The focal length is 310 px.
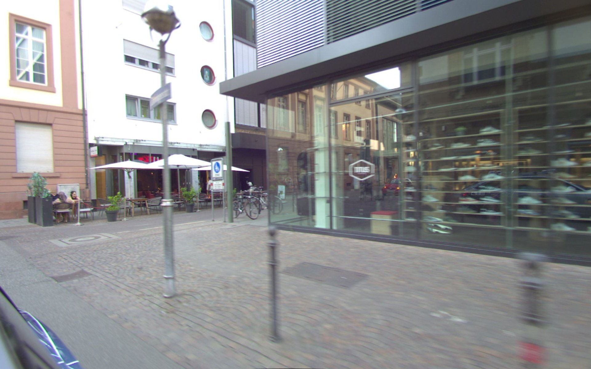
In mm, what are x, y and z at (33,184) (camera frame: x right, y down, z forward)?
(-9118, 43, 10890)

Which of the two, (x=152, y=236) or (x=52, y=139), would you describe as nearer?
(x=152, y=236)

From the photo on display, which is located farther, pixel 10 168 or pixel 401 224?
pixel 10 168

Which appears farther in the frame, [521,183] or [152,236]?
[152,236]

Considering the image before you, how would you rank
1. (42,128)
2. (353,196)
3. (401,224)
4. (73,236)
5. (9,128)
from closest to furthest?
(401,224) → (353,196) → (73,236) → (9,128) → (42,128)

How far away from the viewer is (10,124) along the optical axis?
42.1 feet

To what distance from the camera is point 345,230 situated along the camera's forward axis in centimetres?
766

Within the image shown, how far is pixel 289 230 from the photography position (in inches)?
321

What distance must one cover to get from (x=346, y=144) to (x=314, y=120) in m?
1.24

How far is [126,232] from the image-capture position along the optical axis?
30.7 ft

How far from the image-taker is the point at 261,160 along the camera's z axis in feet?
79.3

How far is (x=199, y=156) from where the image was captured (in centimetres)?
2143

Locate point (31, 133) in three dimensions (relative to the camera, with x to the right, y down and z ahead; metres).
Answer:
(-11.44, -2.15, 13.57)

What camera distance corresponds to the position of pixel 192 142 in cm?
1948

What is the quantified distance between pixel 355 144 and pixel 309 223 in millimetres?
2920

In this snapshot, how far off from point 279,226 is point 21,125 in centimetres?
1291

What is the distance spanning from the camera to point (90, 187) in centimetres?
1515

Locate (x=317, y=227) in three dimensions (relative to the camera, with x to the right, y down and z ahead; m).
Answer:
(0.71, 1.14, 8.21)

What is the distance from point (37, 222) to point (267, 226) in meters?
8.70

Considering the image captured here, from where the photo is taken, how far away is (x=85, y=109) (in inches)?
589

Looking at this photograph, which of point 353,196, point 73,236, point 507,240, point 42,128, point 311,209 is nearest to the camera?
point 507,240

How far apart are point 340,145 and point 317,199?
1.52m

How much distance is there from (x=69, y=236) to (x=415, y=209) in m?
9.34
